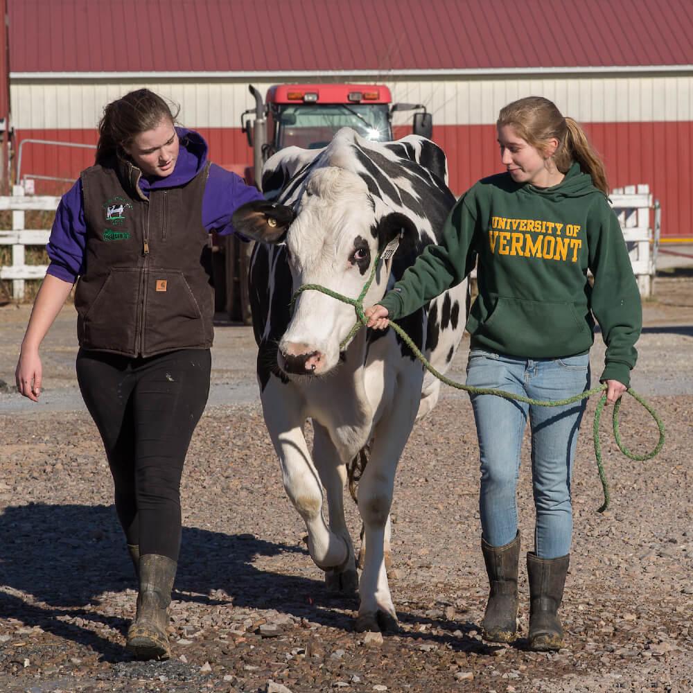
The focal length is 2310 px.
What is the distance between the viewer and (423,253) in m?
8.20

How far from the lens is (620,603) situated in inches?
354

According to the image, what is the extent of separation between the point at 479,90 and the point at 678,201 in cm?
549

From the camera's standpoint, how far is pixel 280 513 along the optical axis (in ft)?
39.0

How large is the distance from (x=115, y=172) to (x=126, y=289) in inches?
17.1

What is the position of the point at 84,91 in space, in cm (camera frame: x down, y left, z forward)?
(-598, 615, 5418)

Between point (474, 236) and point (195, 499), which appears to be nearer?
point (474, 236)

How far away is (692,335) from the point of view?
2614 cm

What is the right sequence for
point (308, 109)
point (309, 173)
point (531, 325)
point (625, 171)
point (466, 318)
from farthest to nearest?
1. point (625, 171)
2. point (308, 109)
3. point (466, 318)
4. point (309, 173)
5. point (531, 325)

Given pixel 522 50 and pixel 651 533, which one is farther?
pixel 522 50

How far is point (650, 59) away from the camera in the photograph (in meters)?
56.0

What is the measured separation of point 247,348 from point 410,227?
52.8 feet

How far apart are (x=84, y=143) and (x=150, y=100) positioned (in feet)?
155

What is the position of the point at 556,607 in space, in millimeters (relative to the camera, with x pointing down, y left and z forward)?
(882, -709, 7814)

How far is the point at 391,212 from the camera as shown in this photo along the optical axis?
847 centimetres

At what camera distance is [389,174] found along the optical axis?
10.3 meters

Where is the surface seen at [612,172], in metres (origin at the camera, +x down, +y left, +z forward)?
(-4.20, -6.44, 55.89)

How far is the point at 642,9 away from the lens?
60130mm

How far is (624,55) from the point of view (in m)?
56.4

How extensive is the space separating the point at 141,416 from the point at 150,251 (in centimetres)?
55

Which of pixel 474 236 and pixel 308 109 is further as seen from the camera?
pixel 308 109

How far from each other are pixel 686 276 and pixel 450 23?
17337 millimetres

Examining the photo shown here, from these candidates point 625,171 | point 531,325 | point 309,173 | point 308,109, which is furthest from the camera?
point 625,171
